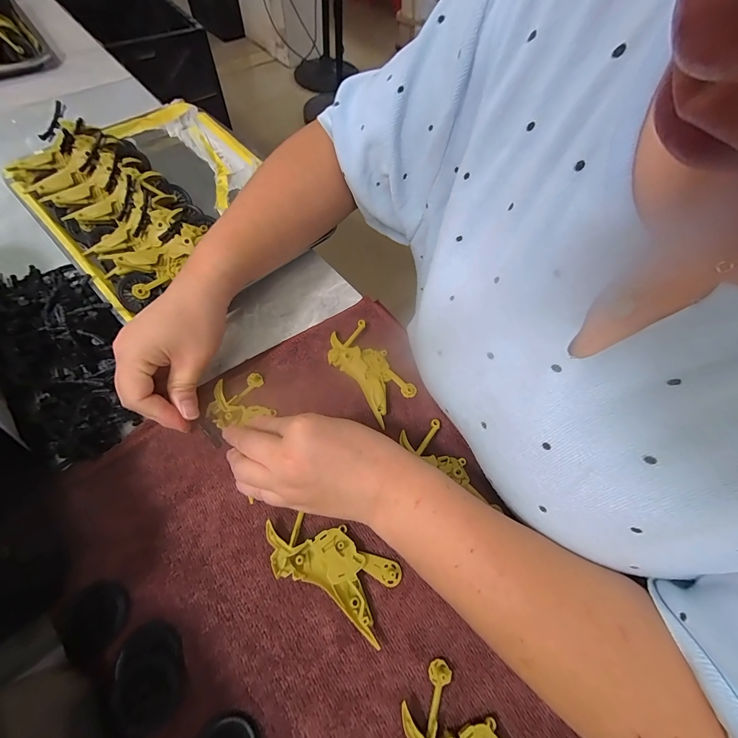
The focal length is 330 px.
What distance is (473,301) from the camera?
9.17 inches

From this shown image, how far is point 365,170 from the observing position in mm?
303

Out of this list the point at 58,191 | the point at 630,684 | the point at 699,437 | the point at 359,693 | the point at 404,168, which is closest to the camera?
the point at 699,437

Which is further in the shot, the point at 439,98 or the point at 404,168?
the point at 404,168

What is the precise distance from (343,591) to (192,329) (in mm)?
221

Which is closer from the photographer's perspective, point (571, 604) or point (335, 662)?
point (571, 604)

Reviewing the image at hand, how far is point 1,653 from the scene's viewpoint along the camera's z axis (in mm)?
207

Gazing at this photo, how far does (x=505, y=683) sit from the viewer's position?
22.0cm

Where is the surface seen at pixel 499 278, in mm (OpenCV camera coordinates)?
(85, -59, 215)

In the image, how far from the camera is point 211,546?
0.800 ft

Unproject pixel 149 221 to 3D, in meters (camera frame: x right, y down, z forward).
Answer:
(-0.231, -0.155, 0.347)

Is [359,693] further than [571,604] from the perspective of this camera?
Yes

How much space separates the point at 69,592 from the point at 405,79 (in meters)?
0.427

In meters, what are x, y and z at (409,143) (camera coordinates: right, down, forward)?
(0.033, -0.182, 0.266)

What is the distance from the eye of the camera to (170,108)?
0.480 meters

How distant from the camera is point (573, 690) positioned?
0.170 metres

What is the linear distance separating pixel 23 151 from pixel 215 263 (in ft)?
1.538

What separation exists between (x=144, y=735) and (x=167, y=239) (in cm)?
38.4

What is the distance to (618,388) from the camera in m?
0.167

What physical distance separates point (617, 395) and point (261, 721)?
28.2 centimetres

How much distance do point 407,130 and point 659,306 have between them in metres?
0.217

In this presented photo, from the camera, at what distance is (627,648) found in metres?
0.171

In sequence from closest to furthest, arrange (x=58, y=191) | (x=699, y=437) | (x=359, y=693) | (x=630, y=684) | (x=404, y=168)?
(x=699, y=437)
(x=630, y=684)
(x=359, y=693)
(x=404, y=168)
(x=58, y=191)
